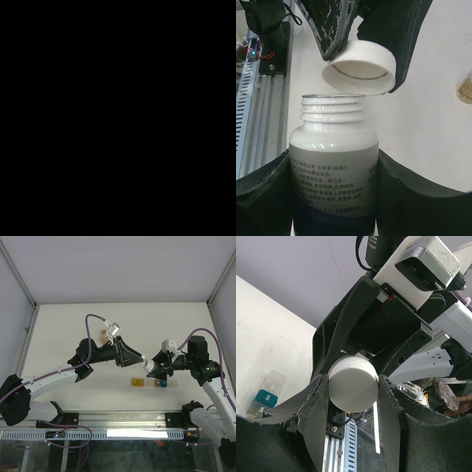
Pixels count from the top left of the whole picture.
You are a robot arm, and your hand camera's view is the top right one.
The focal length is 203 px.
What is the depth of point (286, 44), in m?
0.535
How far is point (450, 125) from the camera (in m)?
0.405
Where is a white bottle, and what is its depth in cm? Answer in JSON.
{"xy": [333, 155], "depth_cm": 9.7}
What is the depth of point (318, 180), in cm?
10.0
